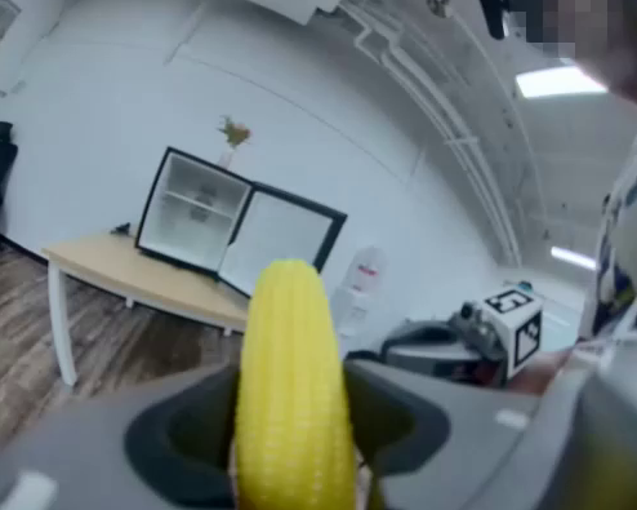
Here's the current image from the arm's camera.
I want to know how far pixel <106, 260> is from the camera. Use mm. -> 461 mm
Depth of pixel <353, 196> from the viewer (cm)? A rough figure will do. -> 182 cm
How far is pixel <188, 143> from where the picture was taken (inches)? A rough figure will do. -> 46 in
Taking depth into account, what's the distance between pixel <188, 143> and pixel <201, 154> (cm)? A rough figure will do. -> 13 cm
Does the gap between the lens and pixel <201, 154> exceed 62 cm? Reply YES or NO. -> YES
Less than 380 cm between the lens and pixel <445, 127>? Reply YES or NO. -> YES
